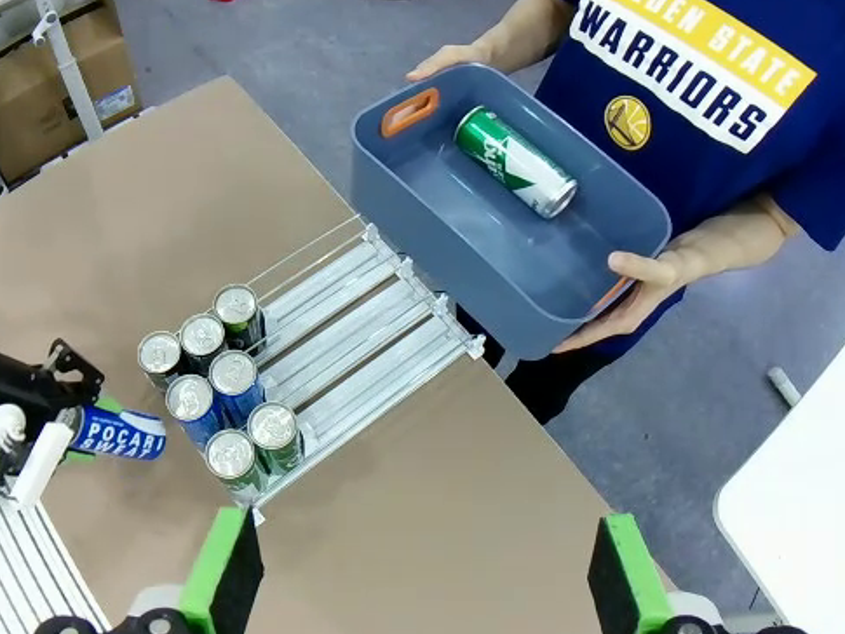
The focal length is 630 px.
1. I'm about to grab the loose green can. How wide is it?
5.2 cm
